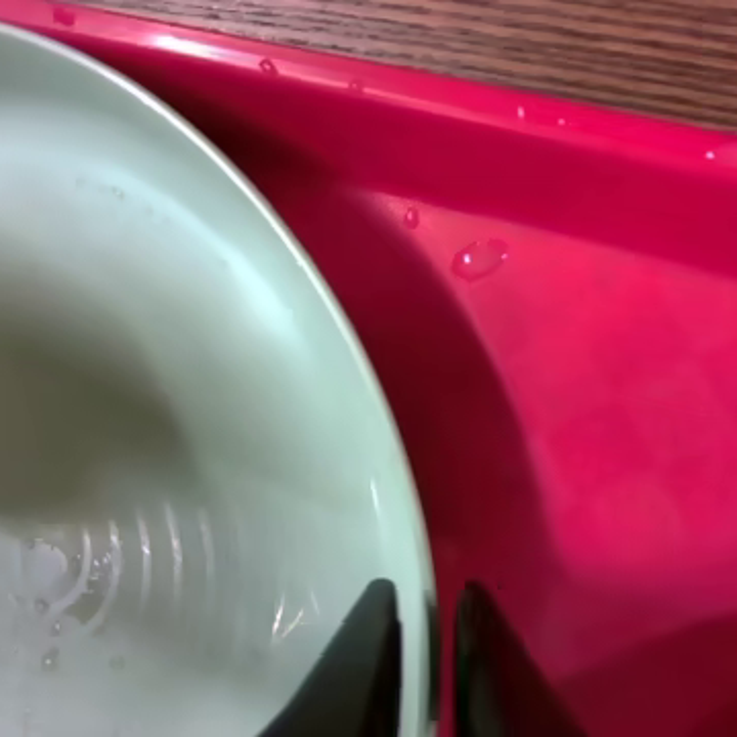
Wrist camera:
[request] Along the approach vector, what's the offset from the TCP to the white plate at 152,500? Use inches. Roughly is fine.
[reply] 1
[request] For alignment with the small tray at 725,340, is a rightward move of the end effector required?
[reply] Yep.
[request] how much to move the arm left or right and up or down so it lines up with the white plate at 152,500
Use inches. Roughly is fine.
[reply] left: 2, up: 0
